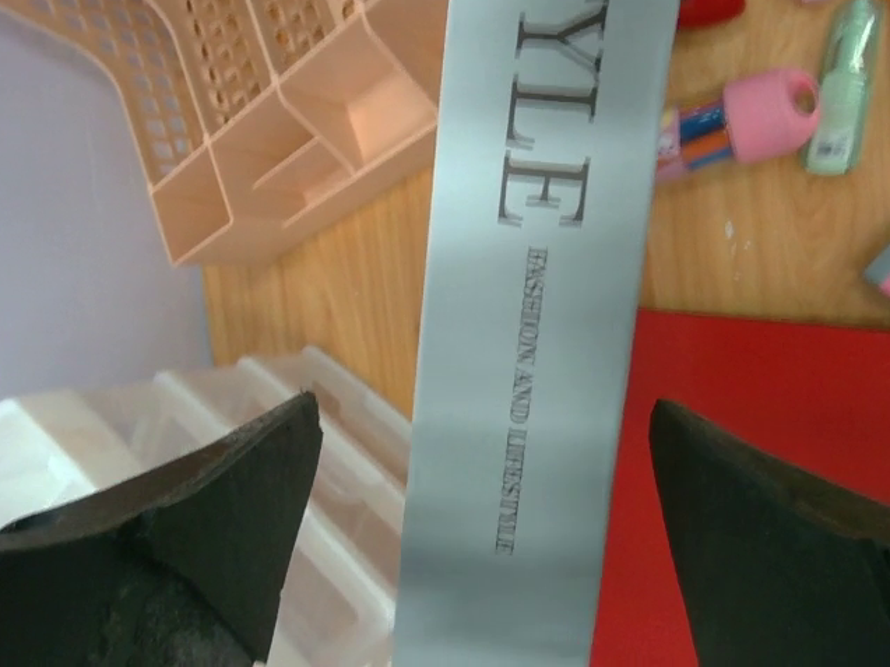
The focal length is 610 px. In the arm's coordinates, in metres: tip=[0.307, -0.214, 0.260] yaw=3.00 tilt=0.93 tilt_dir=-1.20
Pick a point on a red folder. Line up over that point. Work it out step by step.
Red folder: pixel (864, 402)
Going straight down, the gripper lands at: (484, 408)
Gap right in the picture ≈ 0.079 m
Gap up in the picture ≈ -0.028 m
Picture right, in the arm's axes = (cos(yaw), sin(yaw)) = (cos(3.00), sin(3.00)) = (-0.990, 0.141)
Picture up, in the arm's axes = (-sin(yaw), cos(yaw)) = (-0.141, -0.990)
Move = gap right · picture right + gap up · picture up = 0.079 · (-0.990, 0.141) + (-0.028) · (-0.141, -0.990) = (-0.074, 0.039) m
New position = tip + move = (0.307, -0.214) + (-0.074, 0.039) = (0.233, -0.175) m
Distance to move = √((-0.074)² + 0.039²) = 0.084 m
Lined up before the move (within 0.02 m)? 0.084 ≥ 0.02, so no
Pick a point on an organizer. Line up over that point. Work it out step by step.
Organizer: pixel (280, 85)
Going straight down, the gripper lands at: (484, 408)
Gap right in the picture ≈ -0.256 m
Gap up in the picture ≈ 0.148 m
Picture right, in the arm's axes = (cos(yaw), sin(yaw)) = (cos(3.00), sin(3.00)) = (-0.990, 0.141)
Picture up, in the arm's axes = (-sin(yaw), cos(yaw)) = (-0.141, -0.990)
Move = gap right · picture right + gap up · picture up = -0.256 · (-0.990, 0.141) + 0.148 · (-0.141, -0.990) = (0.233, -0.183) m
New position = tip + move = (0.307, -0.214) + (0.233, -0.183) = (0.540, -0.397) m
Distance to move = √(0.233² + (-0.183)²) = 0.296 m
Lined up before the move (within 0.02 m)? 0.296 ≥ 0.02, so no
